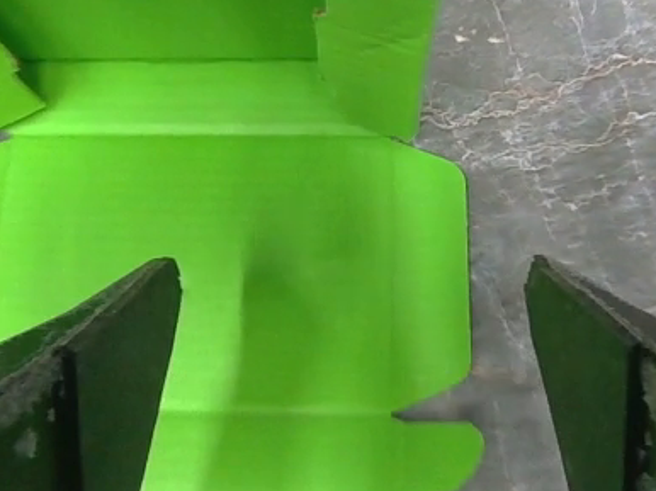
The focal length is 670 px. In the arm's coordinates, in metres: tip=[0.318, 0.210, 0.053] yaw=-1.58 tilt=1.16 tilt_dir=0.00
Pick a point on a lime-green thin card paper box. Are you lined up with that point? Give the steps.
Lime-green thin card paper box: at (191, 45)
Where the gripper would land if lowered straight down: (357, 298)
Offset right in the picture ≈ -0.047 m
Offset up in the picture ≈ 0.073 m
Picture right, in the arm's axes = (cos(yaw), sin(yaw)) = (cos(-1.58), sin(-1.58)) = (-0.009, -1.000)
Picture up, in the arm's axes = (-sin(yaw), cos(yaw)) = (1.000, -0.009)
Move = offset right × picture right + offset up × picture up = -0.047 × (-0.009, -1.000) + 0.073 × (1.000, -0.009) = (0.073, 0.046) m
New position = tip + move = (0.318, 0.210) + (0.073, 0.046) = (0.391, 0.256) m
Distance to move = √(0.073² + 0.046²) = 0.086 m
Lined up (within 0.02 m)? 0.086 ≥ 0.02, so no
